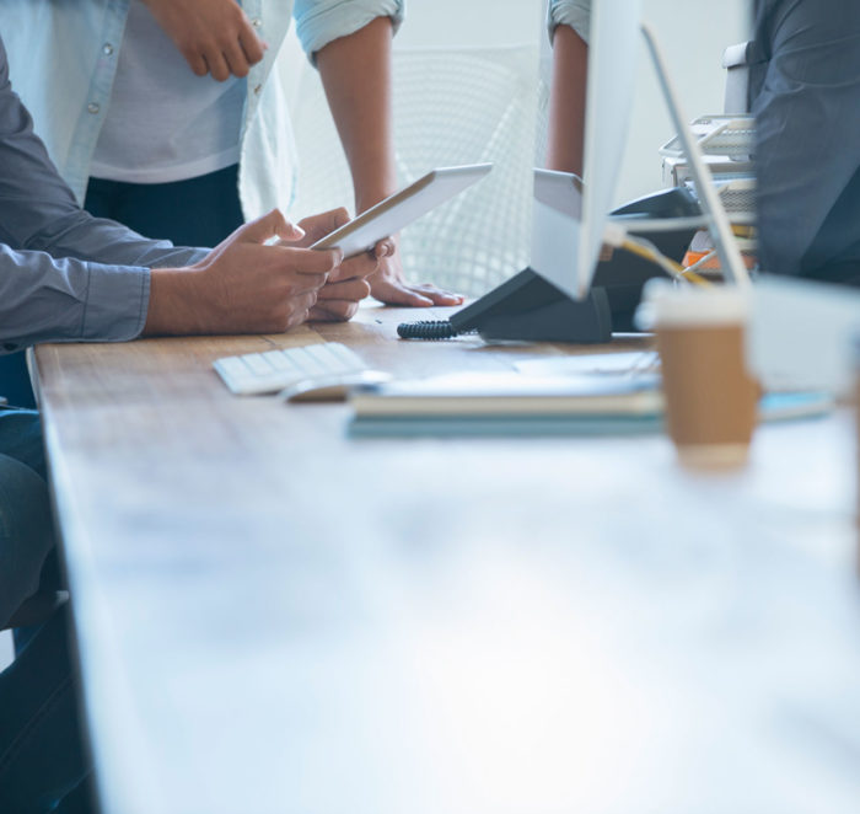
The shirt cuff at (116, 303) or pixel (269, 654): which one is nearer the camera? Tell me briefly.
pixel (269, 654)
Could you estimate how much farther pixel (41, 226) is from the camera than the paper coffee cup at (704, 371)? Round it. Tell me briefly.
0.8 m.
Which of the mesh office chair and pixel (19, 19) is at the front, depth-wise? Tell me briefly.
Going with pixel (19, 19).
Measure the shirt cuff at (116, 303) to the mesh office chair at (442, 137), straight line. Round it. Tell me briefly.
Just about 1.1 m.
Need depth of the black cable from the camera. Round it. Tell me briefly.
About 1.7 m.
